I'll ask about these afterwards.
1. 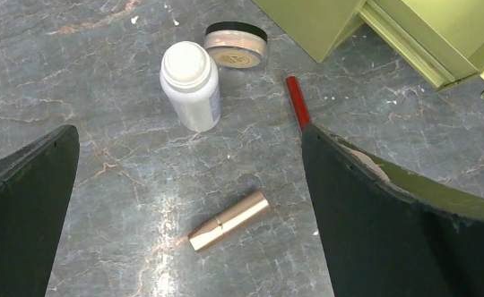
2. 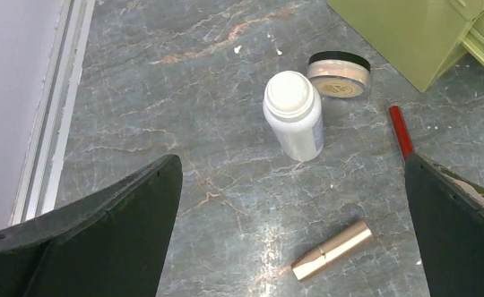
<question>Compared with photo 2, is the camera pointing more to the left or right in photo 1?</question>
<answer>Right</answer>
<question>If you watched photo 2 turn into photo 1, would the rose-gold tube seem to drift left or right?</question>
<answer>Left</answer>
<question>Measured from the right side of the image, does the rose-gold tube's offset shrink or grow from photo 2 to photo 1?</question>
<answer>Grow</answer>
